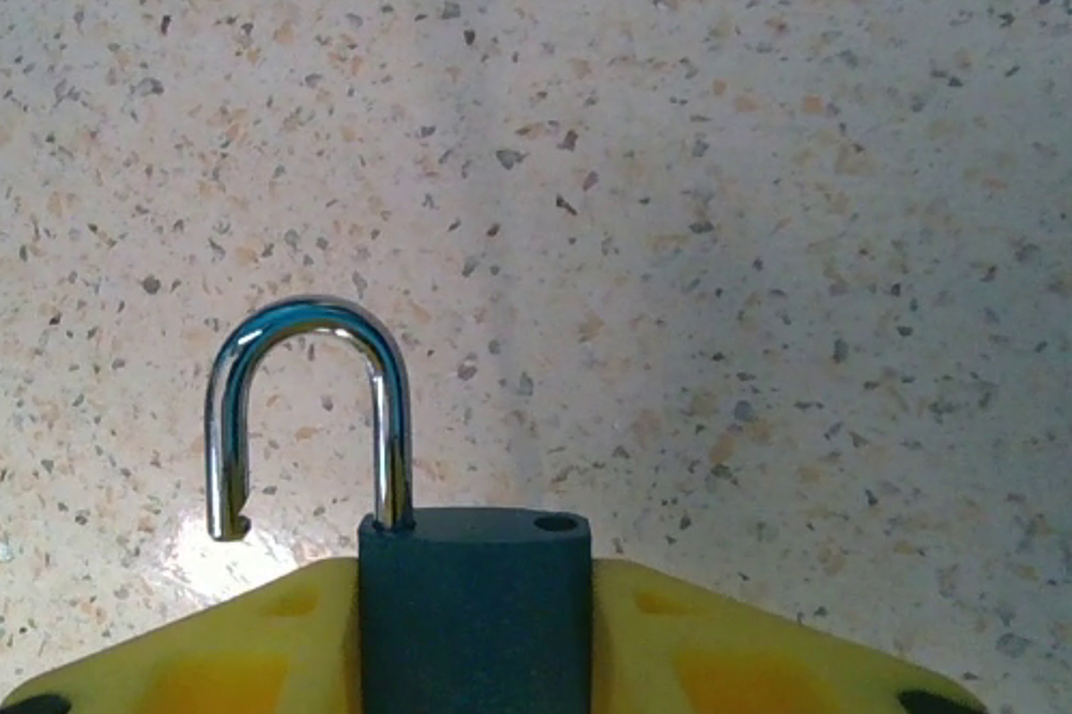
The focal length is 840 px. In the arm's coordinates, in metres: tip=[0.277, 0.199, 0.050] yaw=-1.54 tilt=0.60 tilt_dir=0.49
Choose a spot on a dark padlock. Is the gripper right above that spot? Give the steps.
Dark padlock: pixel (473, 672)
Where the gripper would land: (477, 605)
Error right in the picture ≈ 0.004 m
Error up in the picture ≈ -0.002 m
Picture right, in the arm's axes = (cos(yaw), sin(yaw)) = (cos(-1.54), sin(-1.54)) = (0.031, -1.000)
Picture up, in the arm's axes = (-sin(yaw), cos(yaw)) = (1.000, 0.031)
Move = error right × picture right + error up × picture up = 0.004 × (0.031, -1.000) + (-0.002) × (1.000, 0.031) = (-0.002, -0.004) m
New position = tip + move = (0.277, 0.199) + (-0.002, -0.004) = (0.275, 0.195) m
Length of the move = √((-0.002)² + (-0.004)²) = 0.004 m
Lined up (within 0.02 m)? 0.004 < 0.02, so yes
